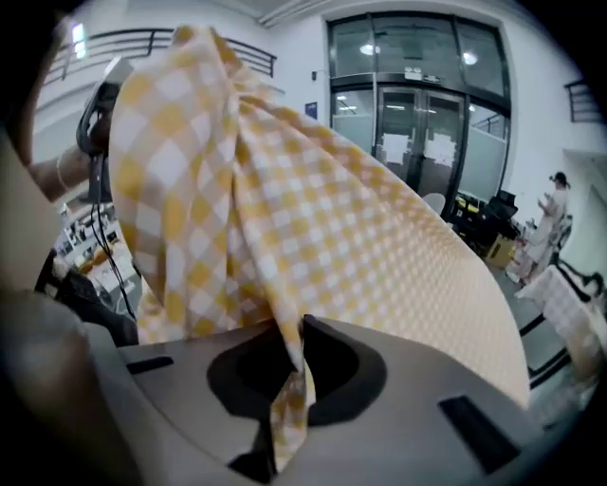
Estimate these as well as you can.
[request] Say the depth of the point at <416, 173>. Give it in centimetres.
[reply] Approximately 207.5 cm.
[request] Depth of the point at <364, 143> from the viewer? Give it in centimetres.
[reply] Approximately 236.8 cm.
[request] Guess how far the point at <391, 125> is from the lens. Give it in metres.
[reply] Approximately 1.911 m.
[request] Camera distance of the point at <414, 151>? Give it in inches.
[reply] Approximately 75.2 in.
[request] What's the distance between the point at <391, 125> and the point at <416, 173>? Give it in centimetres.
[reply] Approximately 100.5 cm.
